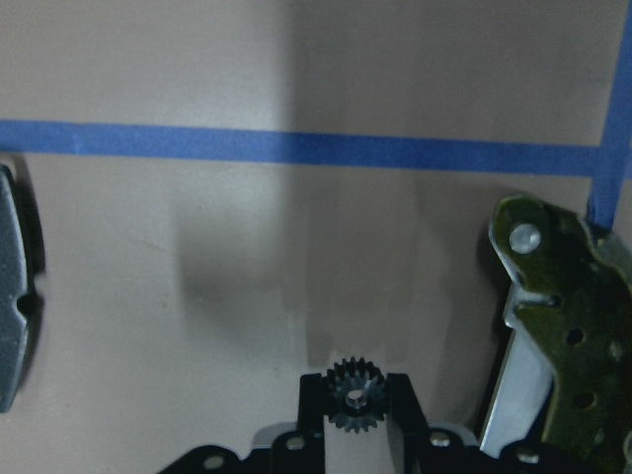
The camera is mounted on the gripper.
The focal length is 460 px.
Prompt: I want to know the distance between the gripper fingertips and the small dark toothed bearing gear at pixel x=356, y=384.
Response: ~0.017 metres.

